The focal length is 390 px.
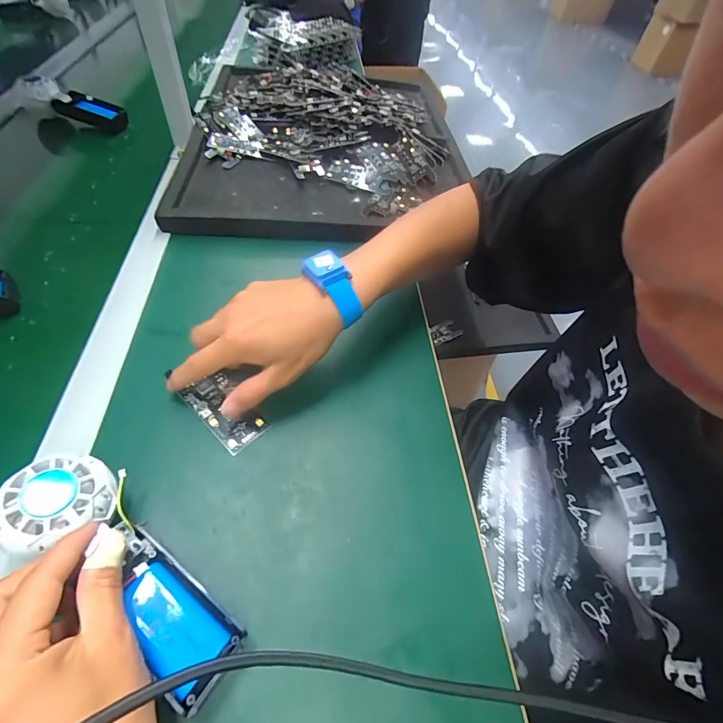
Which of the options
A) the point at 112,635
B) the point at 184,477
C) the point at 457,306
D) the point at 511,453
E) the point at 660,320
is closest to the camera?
the point at 660,320

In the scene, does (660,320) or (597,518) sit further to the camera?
(597,518)

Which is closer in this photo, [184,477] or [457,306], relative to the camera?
[184,477]

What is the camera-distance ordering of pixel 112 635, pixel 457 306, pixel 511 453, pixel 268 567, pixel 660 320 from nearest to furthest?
pixel 660 320 → pixel 112 635 → pixel 268 567 → pixel 511 453 → pixel 457 306

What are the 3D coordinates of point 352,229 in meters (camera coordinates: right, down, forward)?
(-0.012, -0.162, 0.477)

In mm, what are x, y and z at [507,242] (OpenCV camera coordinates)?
(136, -113, 373)

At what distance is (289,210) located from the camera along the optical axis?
0.495 meters

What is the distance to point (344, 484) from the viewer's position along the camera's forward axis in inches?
12.36

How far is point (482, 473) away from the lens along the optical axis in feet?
1.451

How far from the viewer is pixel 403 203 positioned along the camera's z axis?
1.738 feet

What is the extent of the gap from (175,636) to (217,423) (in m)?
0.147

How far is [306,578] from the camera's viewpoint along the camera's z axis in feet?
0.894

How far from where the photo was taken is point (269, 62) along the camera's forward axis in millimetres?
776

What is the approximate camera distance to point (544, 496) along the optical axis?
0.391 meters

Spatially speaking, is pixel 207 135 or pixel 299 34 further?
pixel 299 34

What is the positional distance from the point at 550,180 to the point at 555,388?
0.185 m

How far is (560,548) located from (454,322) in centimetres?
43.3

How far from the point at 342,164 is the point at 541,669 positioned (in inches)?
23.50

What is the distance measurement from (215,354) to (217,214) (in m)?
0.238

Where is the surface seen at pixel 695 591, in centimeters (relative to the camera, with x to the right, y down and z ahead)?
(16.9, 11.7, 21.2)

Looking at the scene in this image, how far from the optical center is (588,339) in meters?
0.329

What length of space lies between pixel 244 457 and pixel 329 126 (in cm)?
51.2

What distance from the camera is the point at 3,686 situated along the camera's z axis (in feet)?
0.504
